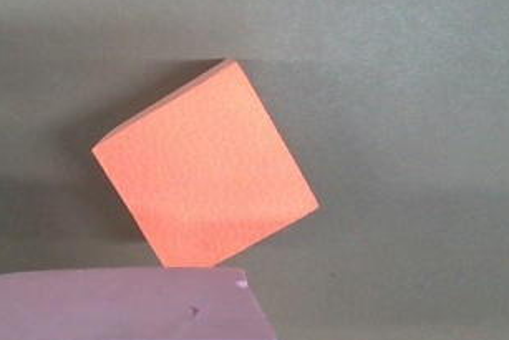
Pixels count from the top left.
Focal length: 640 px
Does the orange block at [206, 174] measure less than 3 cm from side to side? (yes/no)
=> no
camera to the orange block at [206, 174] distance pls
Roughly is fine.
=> 23 cm
